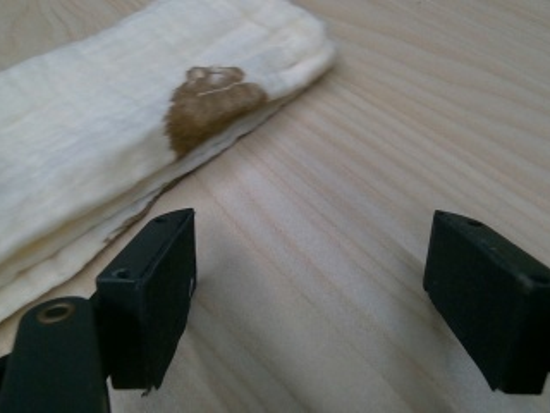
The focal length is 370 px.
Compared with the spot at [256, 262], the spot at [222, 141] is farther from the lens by 23mm.
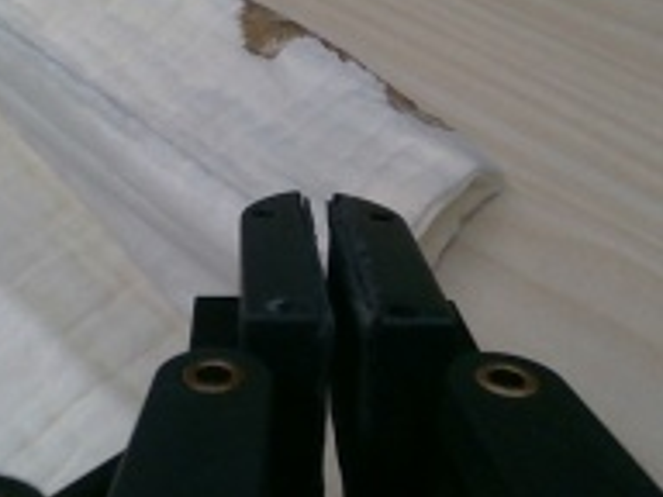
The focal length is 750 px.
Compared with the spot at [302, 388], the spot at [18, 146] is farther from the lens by 112mm.
